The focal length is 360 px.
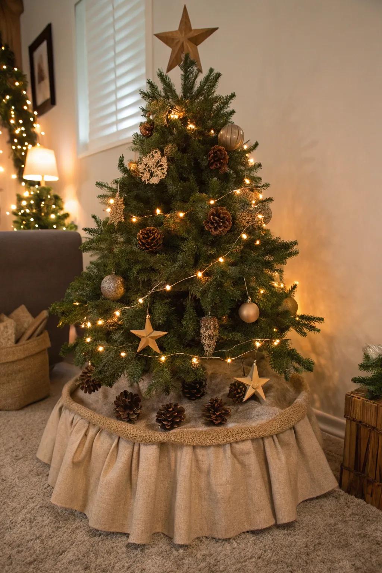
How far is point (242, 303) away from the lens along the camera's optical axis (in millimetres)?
1312

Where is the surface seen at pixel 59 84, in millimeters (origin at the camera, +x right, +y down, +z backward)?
(-1117, -1708, -3090)

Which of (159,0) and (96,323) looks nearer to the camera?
(96,323)

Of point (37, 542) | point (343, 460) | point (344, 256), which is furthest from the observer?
point (344, 256)

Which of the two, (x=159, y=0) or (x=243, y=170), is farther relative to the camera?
(x=159, y=0)

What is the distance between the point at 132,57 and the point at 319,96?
1.50 meters

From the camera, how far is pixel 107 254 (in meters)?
1.29

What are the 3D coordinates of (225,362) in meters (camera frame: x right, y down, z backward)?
(0.14, 0.31, -1.50)

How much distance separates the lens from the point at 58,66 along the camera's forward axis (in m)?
3.07

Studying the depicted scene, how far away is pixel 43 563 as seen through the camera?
35.2 inches

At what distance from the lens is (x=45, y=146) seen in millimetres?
3387

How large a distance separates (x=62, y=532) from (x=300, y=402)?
76cm

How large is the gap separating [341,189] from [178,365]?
2.98 ft

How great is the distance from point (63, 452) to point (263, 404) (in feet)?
2.13

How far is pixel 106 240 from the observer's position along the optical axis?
1248mm

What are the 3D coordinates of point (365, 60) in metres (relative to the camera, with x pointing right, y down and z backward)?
(0.61, -0.79, -1.27)

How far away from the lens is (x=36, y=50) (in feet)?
10.8

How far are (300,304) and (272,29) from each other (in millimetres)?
1187

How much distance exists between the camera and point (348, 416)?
111 centimetres

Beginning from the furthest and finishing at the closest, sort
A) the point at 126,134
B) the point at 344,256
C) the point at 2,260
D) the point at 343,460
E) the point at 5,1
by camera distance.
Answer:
the point at 5,1 → the point at 126,134 → the point at 2,260 → the point at 344,256 → the point at 343,460

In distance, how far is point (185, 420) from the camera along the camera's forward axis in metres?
1.12

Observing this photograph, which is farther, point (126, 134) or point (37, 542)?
point (126, 134)

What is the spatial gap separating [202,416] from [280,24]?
1590 millimetres
